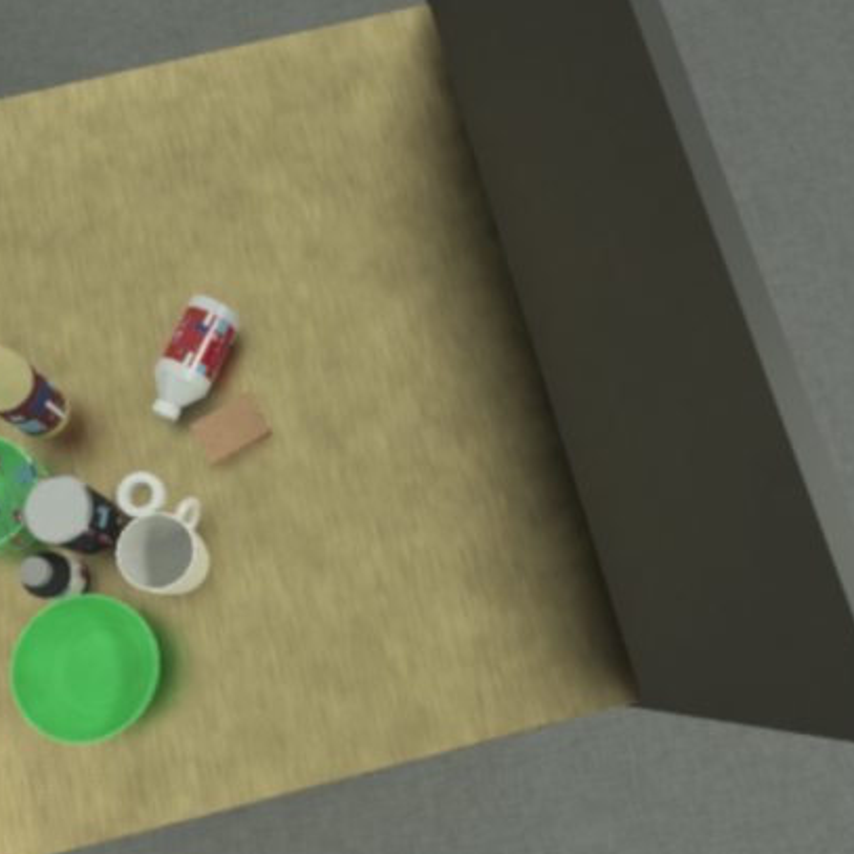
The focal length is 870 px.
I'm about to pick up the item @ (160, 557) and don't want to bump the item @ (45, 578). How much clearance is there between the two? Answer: 6 centimetres
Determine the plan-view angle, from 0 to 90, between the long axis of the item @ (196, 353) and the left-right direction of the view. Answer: 67 degrees
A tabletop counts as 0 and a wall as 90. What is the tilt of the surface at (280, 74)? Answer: 0 degrees
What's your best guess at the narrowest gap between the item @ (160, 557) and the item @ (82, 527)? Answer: 4 centimetres
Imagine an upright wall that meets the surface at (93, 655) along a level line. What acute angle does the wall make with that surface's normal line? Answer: 0 degrees
